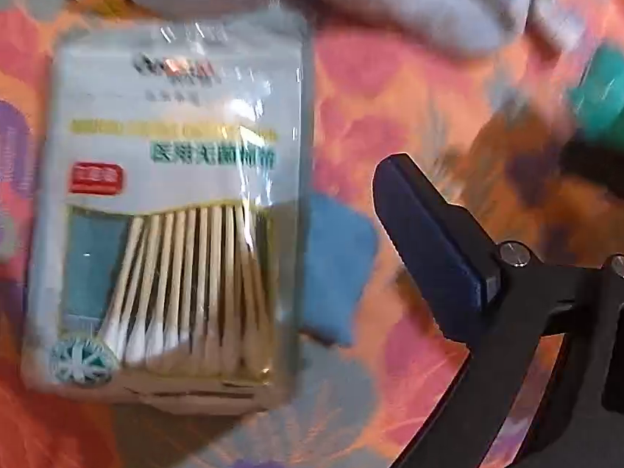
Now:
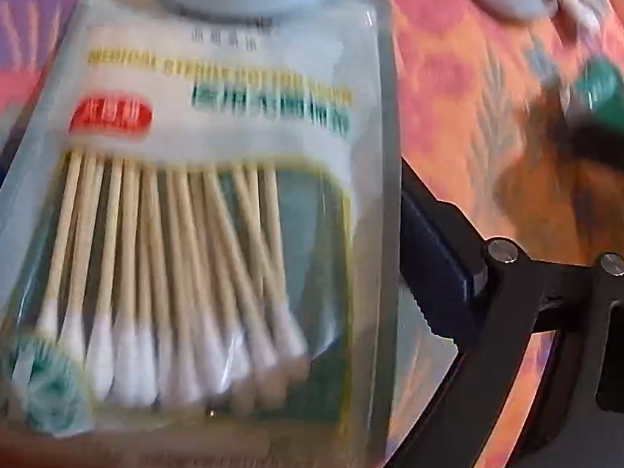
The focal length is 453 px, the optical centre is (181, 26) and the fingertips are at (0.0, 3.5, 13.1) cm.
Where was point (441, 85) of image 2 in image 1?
[367, 148]
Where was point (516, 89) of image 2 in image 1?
[463, 133]
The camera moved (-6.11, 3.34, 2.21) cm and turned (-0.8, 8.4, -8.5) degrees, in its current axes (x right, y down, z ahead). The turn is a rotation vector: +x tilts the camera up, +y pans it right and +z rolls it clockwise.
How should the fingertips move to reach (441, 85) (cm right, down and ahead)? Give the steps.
Match in image 1: (367, 148)
Lens distortion: too large to triangulate
Depth ≈ 15.7 cm
Right of the camera ≈ 10.3 cm
Down from the camera ≈ 2.4 cm
Offset = (right, down, depth) - fingertips = (10.3, 2.4, 15.7) - (0.0, 3.5, 13.1) = (10.3, -1.1, 2.6) cm
Would the fingertips close on that exact spot? no
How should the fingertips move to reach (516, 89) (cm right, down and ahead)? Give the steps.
Match in image 1: (463, 133)
Lens distortion: too large to triangulate
Depth ≈ 16.4 cm
Right of the camera ≈ 15.3 cm
Down from the camera ≈ 2.9 cm
Offset = (right, down, depth) - fingertips = (15.3, 2.9, 16.4) - (0.0, 3.5, 13.1) = (15.3, -0.6, 3.3) cm
Would the fingertips close on that exact spot? no
